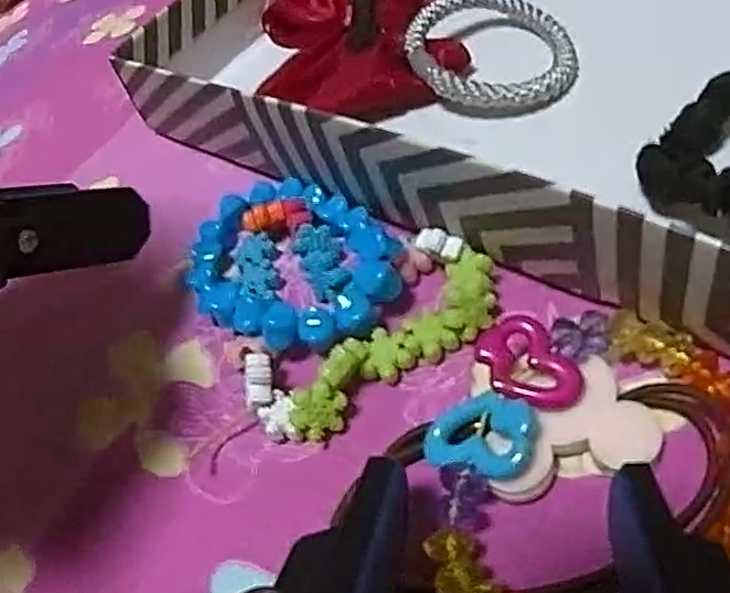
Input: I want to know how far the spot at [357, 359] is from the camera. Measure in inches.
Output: Approx. 6.0 in.
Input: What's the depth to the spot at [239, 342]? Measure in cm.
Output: Approx. 16.1 cm.
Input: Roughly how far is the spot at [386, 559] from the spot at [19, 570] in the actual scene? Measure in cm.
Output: Approx. 11.7 cm.
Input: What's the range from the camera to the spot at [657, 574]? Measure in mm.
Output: Approx. 77 mm.
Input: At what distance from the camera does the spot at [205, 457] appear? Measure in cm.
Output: Approx. 15.6 cm.
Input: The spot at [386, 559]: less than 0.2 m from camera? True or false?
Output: True.
